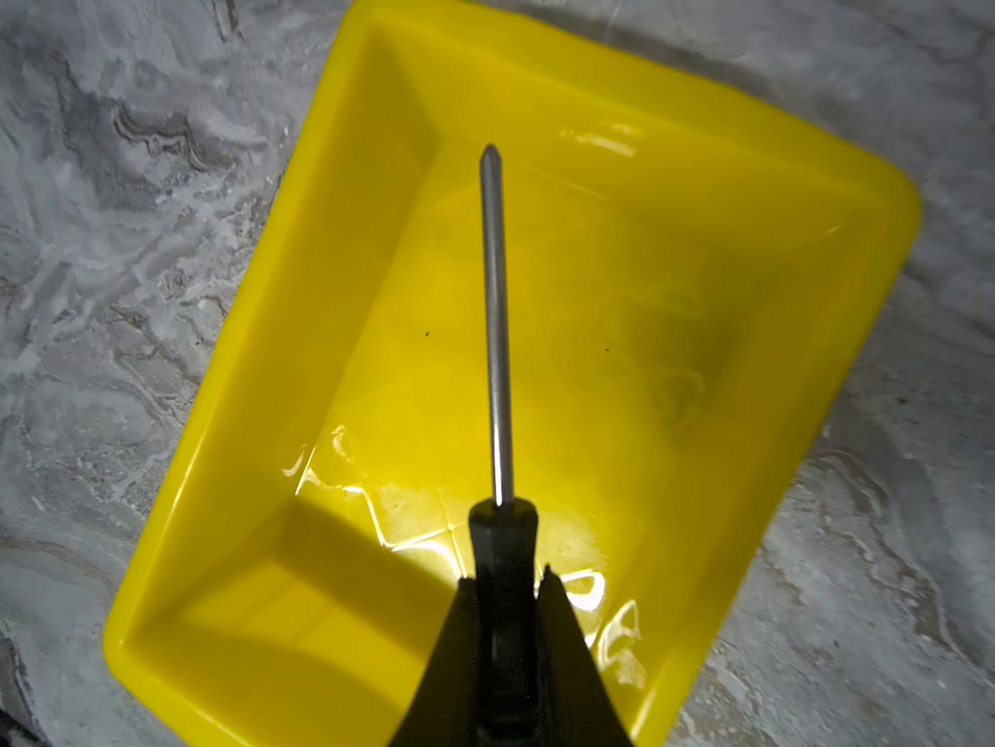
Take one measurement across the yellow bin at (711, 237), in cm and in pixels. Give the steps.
Physical size ≈ 18.7 cm
Edge pixels: (225, 323), (761, 534)
Size in pixels = √((761 - 225)² + (534 - 323)²) = 576 px
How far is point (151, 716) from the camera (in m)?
0.230
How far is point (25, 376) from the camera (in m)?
0.253
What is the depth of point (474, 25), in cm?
13.8
